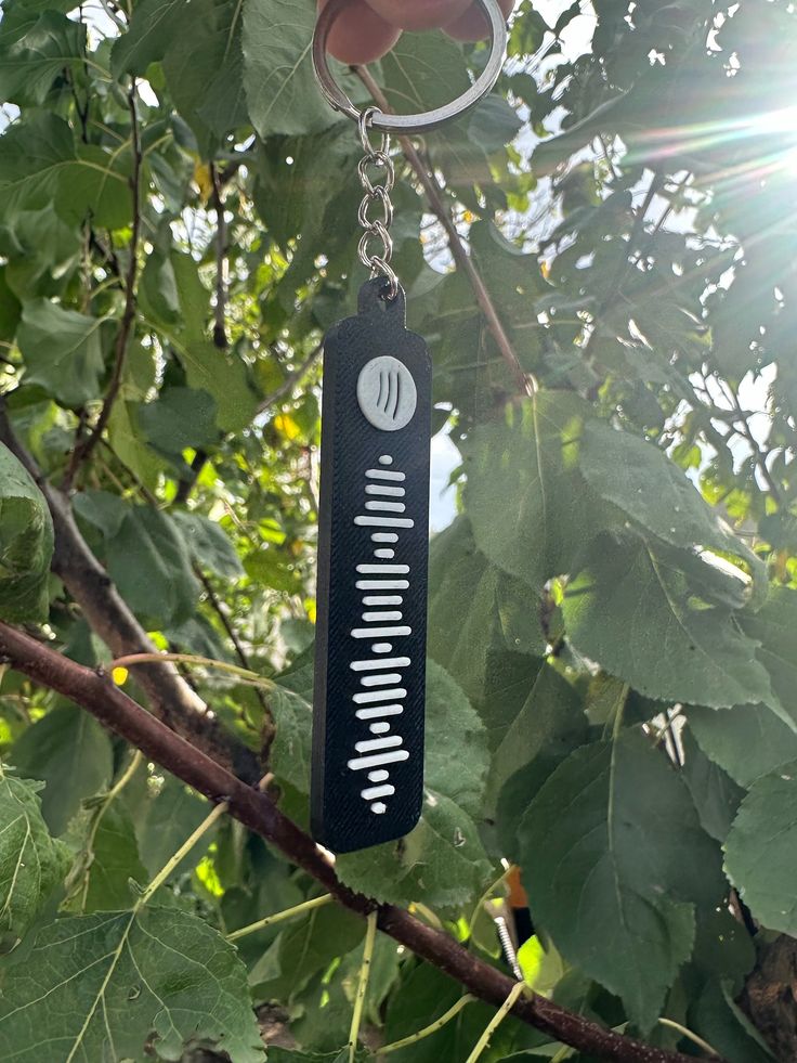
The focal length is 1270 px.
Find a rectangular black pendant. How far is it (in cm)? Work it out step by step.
Location: (371, 578)
Edges: (363, 846), (380, 283)
Size in pixels = √((380 − 363)² + (846 − 283)²) = 563 px
Actual size ≈ 8.6 cm
Distance from the camera = focal length × actual size ÷ size in pixels = 1270 × 8.6 ÷ 563 = 19.4 cm
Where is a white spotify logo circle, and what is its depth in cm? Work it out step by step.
Location: (387, 393)
Edges: (380, 358), (394, 431)
Size in pixels = √((394 − 380)² + (431 − 358)²) = 74 px
Actual size ≈ 1.2 cm
Distance from the camera = focal length × actual size ÷ size in pixels = 1270 × 1.2 ÷ 74 = 20.6 cm
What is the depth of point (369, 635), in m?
0.192
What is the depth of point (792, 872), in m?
0.241
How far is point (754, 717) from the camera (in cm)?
26.6
